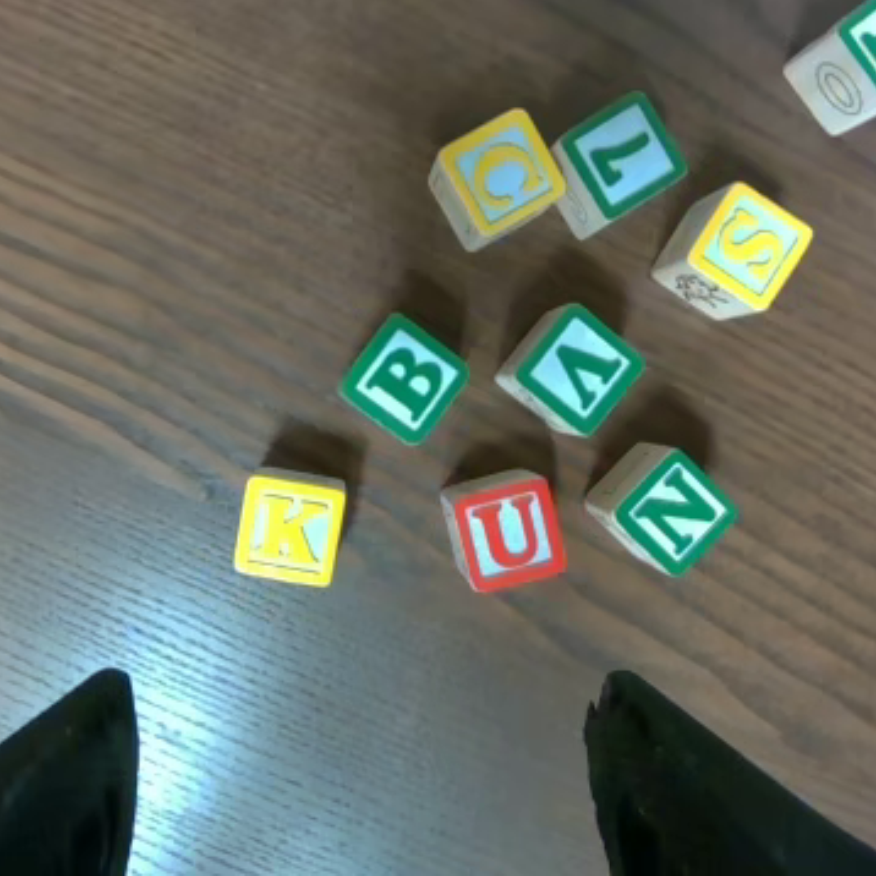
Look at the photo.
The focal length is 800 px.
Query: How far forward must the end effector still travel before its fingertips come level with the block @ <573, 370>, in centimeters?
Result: 15.4 cm
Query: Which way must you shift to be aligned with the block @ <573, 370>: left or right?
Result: right
